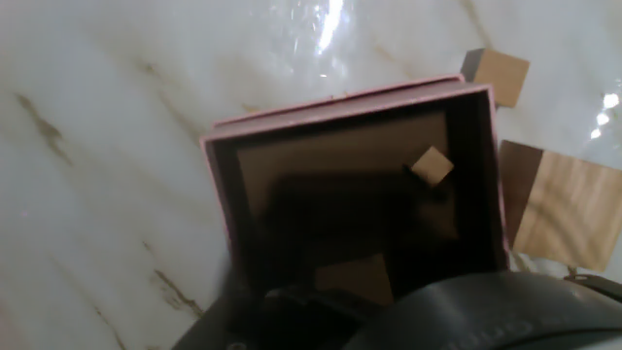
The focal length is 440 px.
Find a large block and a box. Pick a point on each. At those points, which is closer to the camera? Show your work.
Large block: pixel (562, 190), depth ≈ 24.8 cm
Box: pixel (327, 203), depth ≈ 30.2 cm
Comparison: 24.8 < 30.2
Closer: large block
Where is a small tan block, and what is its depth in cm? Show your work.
Position in the image: (432, 166)
Opposite edges: (421, 156), (443, 178)
Size in the image = √((443 - 421)² + (178 - 156)²) = 31 px
Physical size ≈ 1.9 cm
Distance from the camera = focal length × physical size / size in the image = 440 × 1.9 / 31 = 27.0 cm
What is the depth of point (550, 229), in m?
0.253
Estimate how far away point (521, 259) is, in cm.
31.5
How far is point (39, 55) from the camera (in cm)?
28.5
